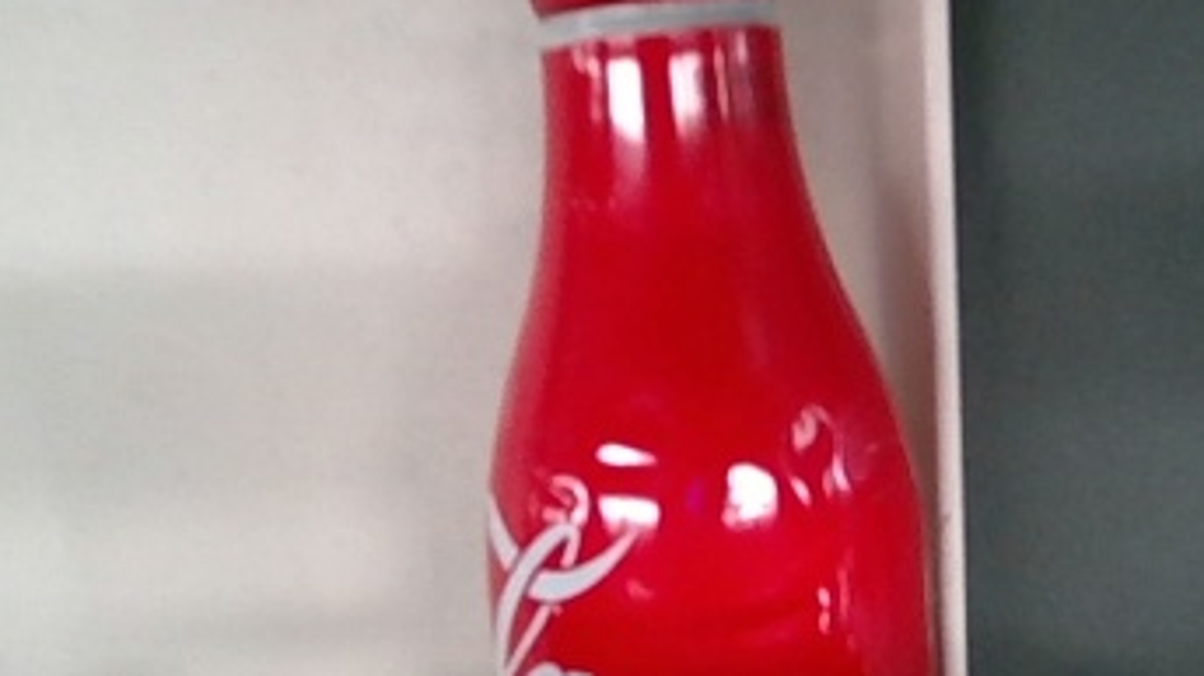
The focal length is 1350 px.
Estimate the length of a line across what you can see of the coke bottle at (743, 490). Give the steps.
True size ≈ 4.9 cm
Endpoints: (492, 516), (916, 473)
Size in pixels = √((916 - 492)² + (516 - 473)²) = 426 px
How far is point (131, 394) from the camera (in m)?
0.190
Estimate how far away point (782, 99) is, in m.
0.151
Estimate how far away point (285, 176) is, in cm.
18.6
